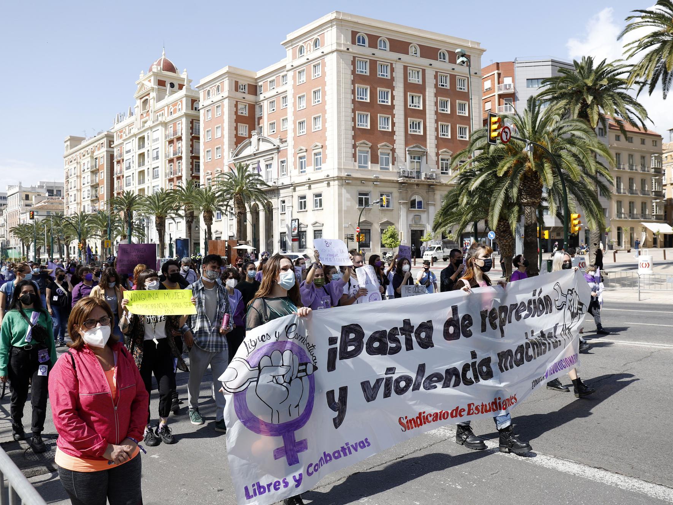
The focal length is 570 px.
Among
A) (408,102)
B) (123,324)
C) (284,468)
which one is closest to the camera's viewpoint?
(284,468)

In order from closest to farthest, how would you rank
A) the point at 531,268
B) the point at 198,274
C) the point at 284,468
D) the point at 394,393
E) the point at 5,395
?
the point at 284,468 < the point at 394,393 < the point at 5,395 < the point at 198,274 < the point at 531,268

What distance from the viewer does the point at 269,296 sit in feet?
17.0

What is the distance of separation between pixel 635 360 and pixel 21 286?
8952 millimetres

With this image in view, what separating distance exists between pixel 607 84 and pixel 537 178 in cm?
1124

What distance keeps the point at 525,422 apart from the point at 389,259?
693 inches

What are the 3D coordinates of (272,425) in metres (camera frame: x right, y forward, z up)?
(-0.47, 4.20, -1.28)

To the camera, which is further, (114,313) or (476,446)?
(114,313)

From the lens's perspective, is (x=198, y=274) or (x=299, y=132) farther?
(x=299, y=132)

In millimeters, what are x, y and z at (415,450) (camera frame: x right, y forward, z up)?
(773, 5503, -1929)

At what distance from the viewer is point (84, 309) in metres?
3.33

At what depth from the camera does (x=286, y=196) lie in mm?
60894

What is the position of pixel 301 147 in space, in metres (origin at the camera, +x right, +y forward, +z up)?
(-3.55, 58.26, 10.83)

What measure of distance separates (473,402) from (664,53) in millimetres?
27184

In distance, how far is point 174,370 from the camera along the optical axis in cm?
633

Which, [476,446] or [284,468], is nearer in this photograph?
[284,468]

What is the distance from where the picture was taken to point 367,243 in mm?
56004

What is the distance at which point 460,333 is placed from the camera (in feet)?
18.3

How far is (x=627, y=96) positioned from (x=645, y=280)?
11.2m

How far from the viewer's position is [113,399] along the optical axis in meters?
3.21

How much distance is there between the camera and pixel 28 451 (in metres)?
5.85

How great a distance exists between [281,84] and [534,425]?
61.1 meters

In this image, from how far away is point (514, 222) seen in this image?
23189mm
